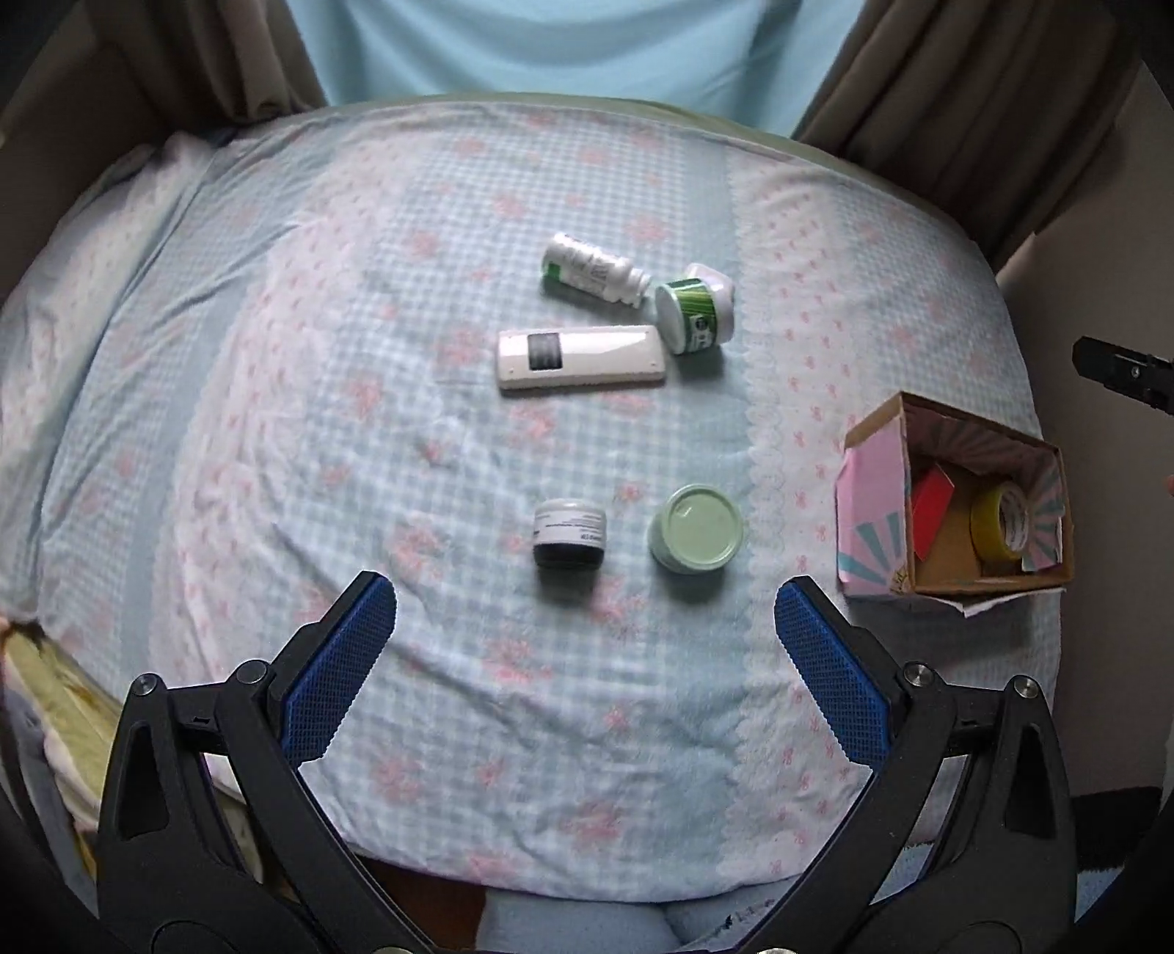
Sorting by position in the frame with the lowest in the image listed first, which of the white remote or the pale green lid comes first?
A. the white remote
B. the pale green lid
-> B. the pale green lid
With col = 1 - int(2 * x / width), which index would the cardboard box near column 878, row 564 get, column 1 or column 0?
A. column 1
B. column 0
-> B. column 0
